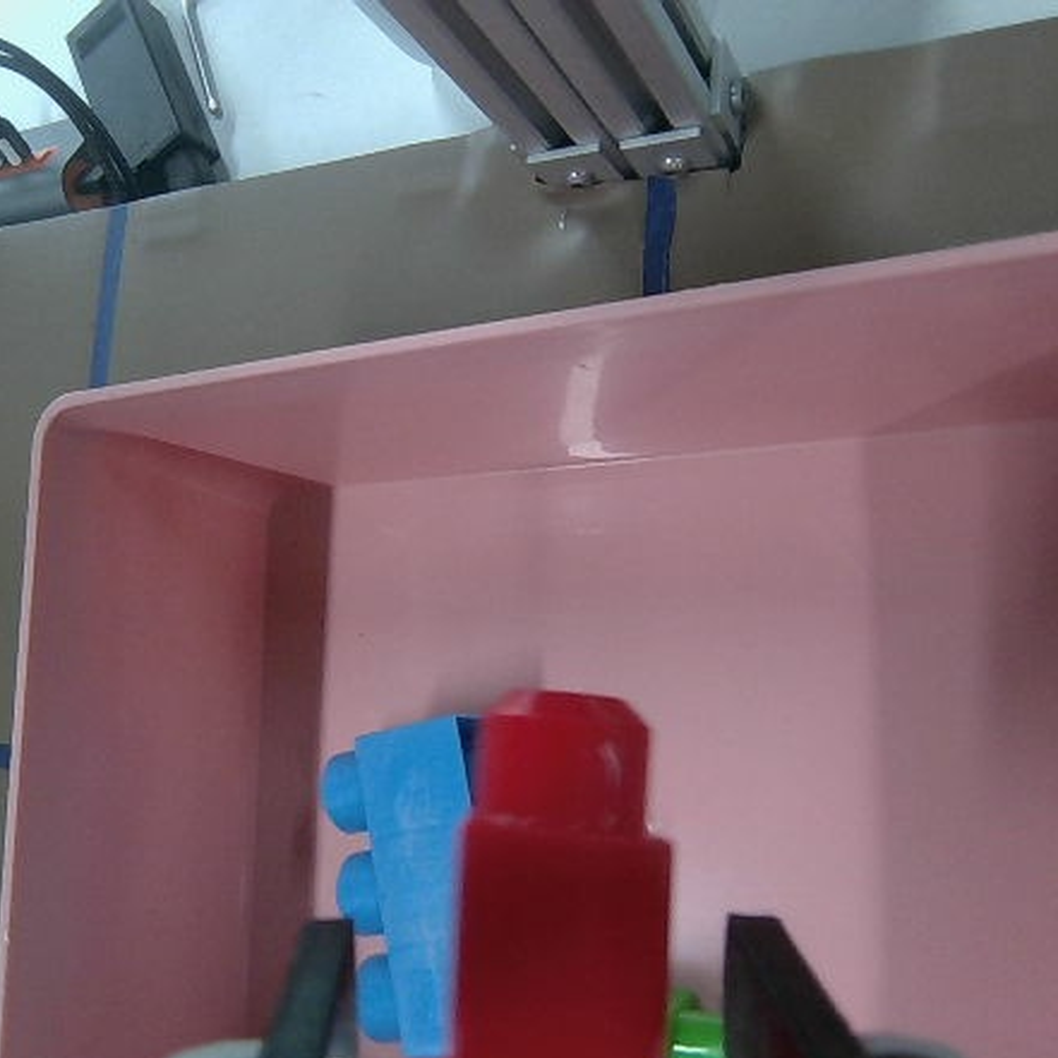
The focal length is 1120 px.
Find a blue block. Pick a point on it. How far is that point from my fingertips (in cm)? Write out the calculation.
Where the fingertips would meet: pixel (538, 977), depth ≈ 16.0 cm
Blue block: pixel (399, 790), depth ≈ 33.7 cm
Ahead = object depth − fingertip depth = 33.7 − 16.0 = 17.7 cm
Right of the fingertips ≈ -2.9 cm
Down from the fingertips ≈ 0.7 cm
Distance = √(ahead² + right² + down²) = √(17.7² + (-2.9)² + 0.7²) = 17.9 cm
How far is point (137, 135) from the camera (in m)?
0.505
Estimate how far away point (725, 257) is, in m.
0.344
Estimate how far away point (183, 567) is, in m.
0.380
